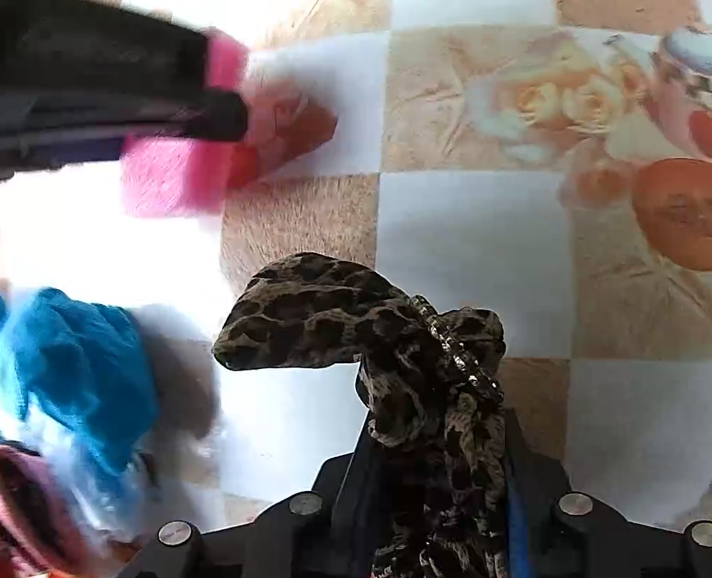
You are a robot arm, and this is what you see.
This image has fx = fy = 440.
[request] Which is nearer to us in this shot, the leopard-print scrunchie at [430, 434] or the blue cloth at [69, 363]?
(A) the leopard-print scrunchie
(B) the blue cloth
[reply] A
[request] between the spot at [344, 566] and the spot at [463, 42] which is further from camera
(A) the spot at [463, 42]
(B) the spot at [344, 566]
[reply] A
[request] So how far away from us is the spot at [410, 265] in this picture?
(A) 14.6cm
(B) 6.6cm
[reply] A
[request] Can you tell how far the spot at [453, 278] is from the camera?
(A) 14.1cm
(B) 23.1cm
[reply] A
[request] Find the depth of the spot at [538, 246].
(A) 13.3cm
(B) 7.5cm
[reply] A
